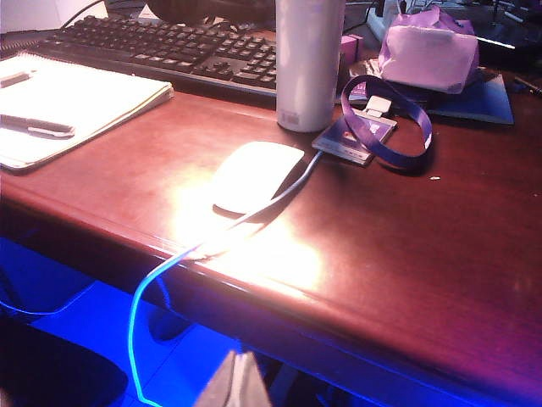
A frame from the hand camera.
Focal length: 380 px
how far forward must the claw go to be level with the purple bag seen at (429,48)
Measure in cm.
40.6
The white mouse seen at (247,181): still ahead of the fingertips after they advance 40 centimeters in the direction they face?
No.
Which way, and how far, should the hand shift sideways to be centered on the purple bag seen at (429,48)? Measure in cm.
17.7 to the right
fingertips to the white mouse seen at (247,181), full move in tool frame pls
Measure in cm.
1.9 to the left, 6.2 down and 23.0 forward
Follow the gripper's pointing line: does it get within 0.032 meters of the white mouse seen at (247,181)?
No.
